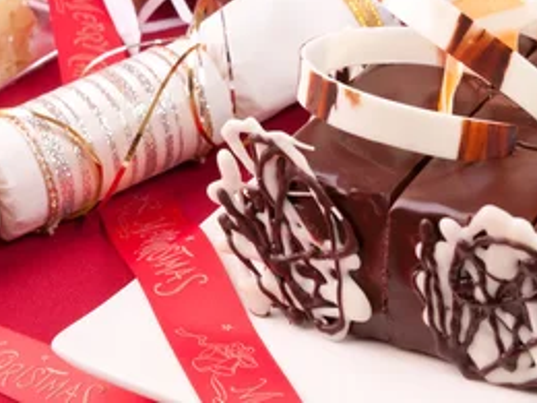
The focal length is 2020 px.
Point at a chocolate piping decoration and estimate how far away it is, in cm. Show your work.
Location: (286, 242)
Edge pixels: (248, 139), (333, 335)
Apparent size = √((333 - 248)² + (335 - 139)²) = 214 px
Physical size ≈ 7.7 cm
Distance = focal length × physical size / apparent size = 2020 × 7.7 / 214 = 72.7 cm
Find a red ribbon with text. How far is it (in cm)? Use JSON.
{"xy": [77, 21], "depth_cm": 90.5}
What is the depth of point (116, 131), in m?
0.812
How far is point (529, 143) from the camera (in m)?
0.716
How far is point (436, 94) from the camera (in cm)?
74.4
